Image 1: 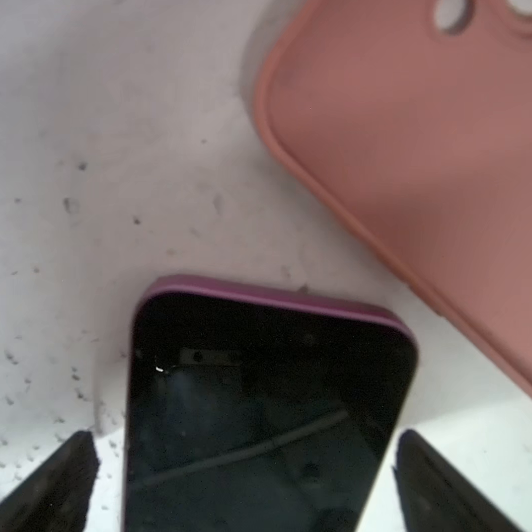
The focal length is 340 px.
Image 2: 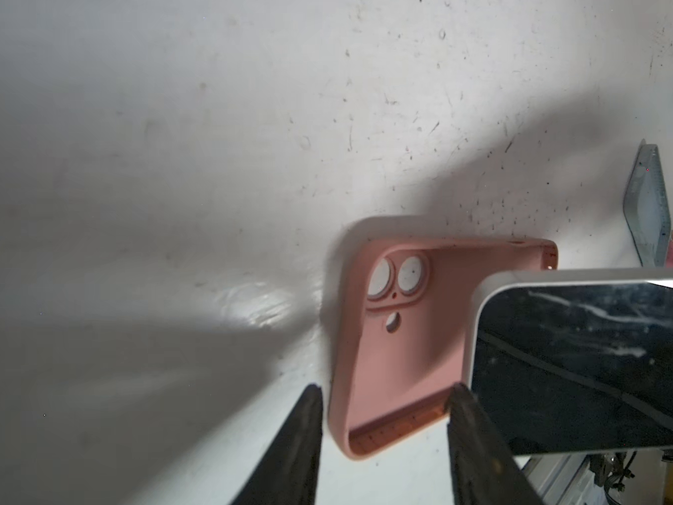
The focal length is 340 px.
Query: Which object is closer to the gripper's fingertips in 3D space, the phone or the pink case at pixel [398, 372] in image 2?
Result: the pink case
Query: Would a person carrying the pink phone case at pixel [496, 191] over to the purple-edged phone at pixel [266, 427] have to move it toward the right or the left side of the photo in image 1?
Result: left
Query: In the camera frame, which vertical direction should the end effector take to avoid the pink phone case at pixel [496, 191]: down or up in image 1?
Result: down
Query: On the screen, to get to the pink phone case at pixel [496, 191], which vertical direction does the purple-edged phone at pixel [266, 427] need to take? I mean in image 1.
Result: up
